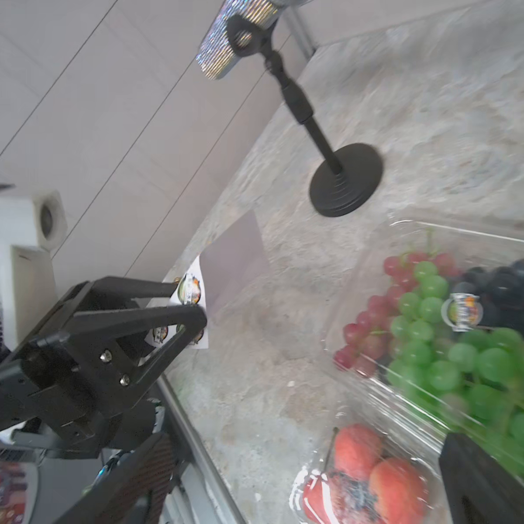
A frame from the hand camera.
end effector advance needed to reach the sticker located at (462, 311)	3.9 inches
approach-axis distance from the gripper tips to the red-fruit box located at (369, 479)	3.1 inches
sideways and up-down gripper shift to the red-fruit box located at (369, 479)	1.9 inches to the right; 5.7 inches down
the sticker located at (462, 311) lateral side relative to the gripper	Right
